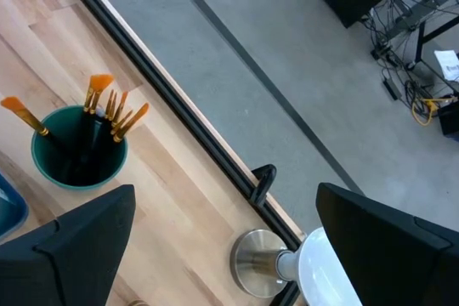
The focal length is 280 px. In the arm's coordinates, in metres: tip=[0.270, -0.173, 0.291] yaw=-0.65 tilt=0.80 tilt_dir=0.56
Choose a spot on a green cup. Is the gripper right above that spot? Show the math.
Green cup: at (61, 121)
Spot straight below the gripper: (136, 242)
Error right in the picture ≈ -0.100 m
Error up in the picture ≈ 0.106 m
Picture right, in the arm's axes = (cos(yaw), sin(yaw)) = (cos(-0.65), sin(-0.65)) = (0.796, -0.605)
Picture up, in the arm's axes = (-sin(yaw), cos(yaw)) = (0.605, 0.796)
Move = error right × picture right + error up × picture up = -0.100 × (0.796, -0.605) + 0.106 × (0.605, 0.796) = (-0.015, 0.145) m
Target = tip + move = (0.270, -0.173) + (-0.015, 0.145) = (0.255, -0.028) m
Length of the move = √((-0.015)² + 0.145²) = 0.146 m
Lined up (within 0.02 m)? 0.146 ≥ 0.02, so no
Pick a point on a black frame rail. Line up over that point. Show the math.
Black frame rail: at (254, 192)
Spot straight below the gripper: (136, 242)
Error right in the picture ≈ 0.181 m
Error up in the picture ≈ 0.082 m
Picture right, in the arm's axes = (cos(yaw), sin(yaw)) = (cos(-0.65), sin(-0.65)) = (0.796, -0.605)
Picture up, in the arm's axes = (-sin(yaw), cos(yaw)) = (0.605, 0.796)
Move = error right × picture right + error up × picture up = 0.181 × (0.796, -0.605) + 0.082 × (0.605, 0.796) = (0.194, -0.044) m
Target = tip + move = (0.270, -0.173) + (0.194, -0.044) = (0.464, -0.217) m
Length of the move = √(0.194² + (-0.044)²) = 0.199 m
Already lined up (within 0.02 m)? 0.199 ≥ 0.02, so no
